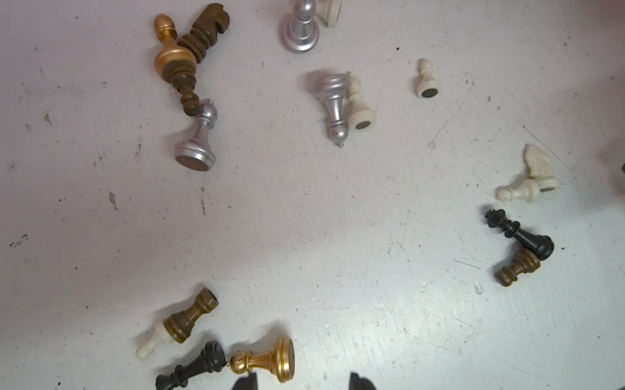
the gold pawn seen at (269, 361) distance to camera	198 mm
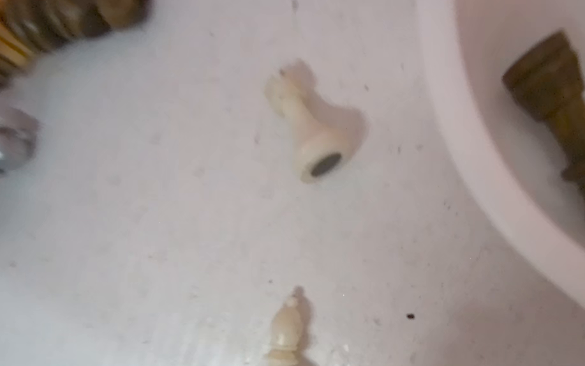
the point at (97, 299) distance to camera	158 mm
